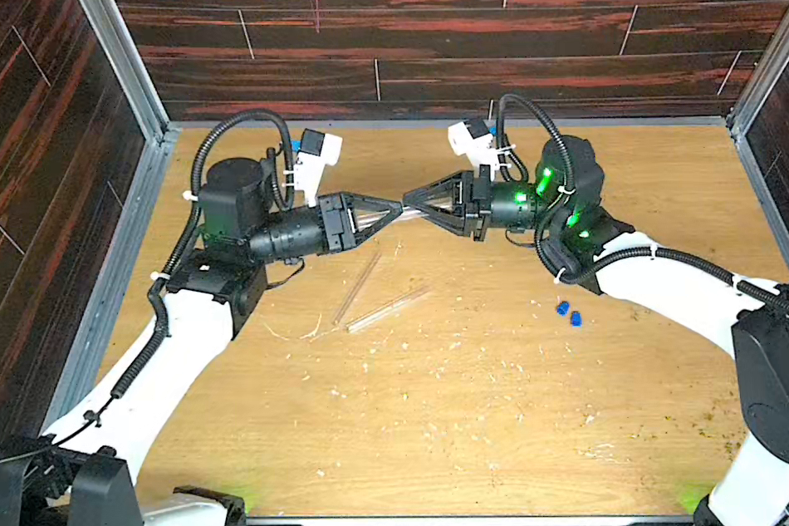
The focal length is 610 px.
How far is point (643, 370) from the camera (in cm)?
92.0
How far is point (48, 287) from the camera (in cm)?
90.8
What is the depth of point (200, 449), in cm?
83.9
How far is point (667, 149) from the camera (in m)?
1.18
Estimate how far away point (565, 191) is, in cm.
63.5
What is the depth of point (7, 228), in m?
0.81
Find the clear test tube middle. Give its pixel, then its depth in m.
(372, 265), 1.010 m
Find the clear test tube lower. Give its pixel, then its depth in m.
(419, 296), 0.978 m
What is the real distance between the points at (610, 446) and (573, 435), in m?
0.05
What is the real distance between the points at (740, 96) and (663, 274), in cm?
78.4
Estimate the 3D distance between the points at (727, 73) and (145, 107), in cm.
112.9
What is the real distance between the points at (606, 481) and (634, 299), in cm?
33.9
